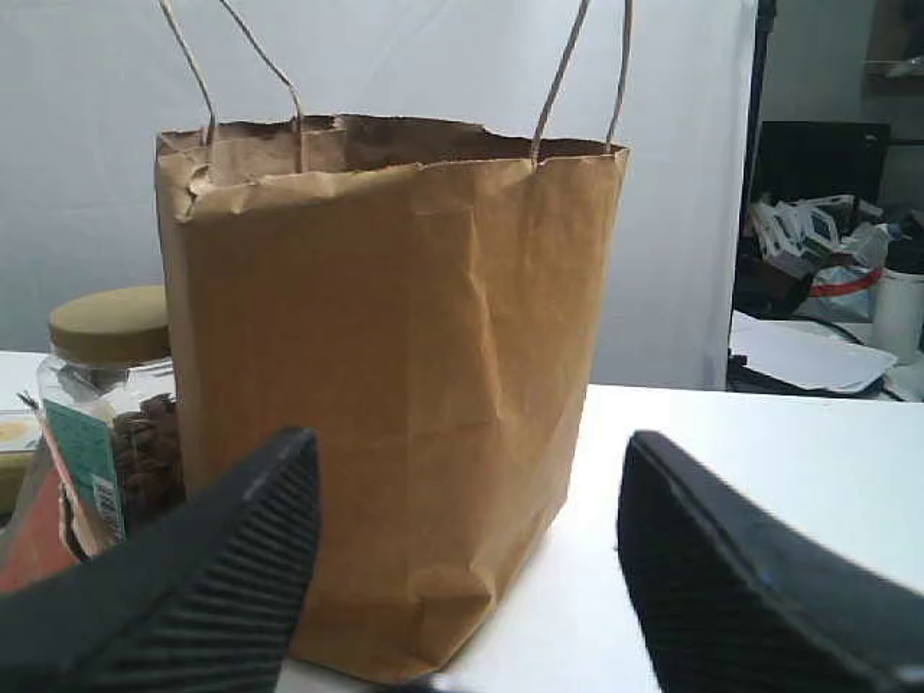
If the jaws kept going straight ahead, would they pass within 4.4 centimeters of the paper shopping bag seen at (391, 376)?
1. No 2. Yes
1. No

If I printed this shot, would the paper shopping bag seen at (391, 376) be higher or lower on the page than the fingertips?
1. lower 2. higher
2. higher

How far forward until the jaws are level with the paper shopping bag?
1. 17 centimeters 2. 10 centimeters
1. 17 centimeters

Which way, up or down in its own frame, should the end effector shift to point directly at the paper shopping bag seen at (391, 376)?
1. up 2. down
2. down

